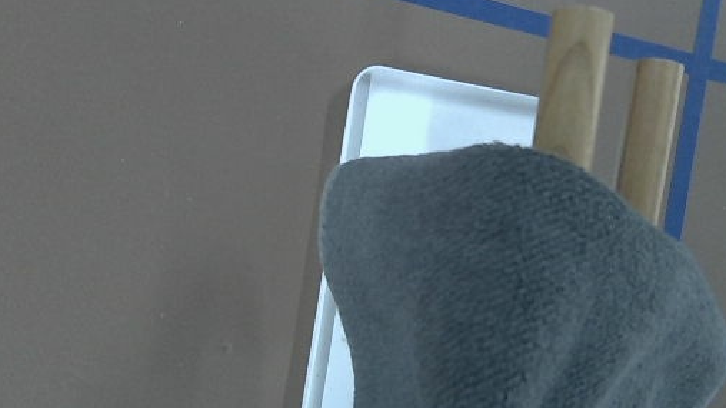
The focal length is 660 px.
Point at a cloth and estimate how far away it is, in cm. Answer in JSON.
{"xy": [538, 340], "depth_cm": 10.9}
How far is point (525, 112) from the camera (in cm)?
29.7
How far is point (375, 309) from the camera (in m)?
0.139
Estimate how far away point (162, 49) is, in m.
0.259
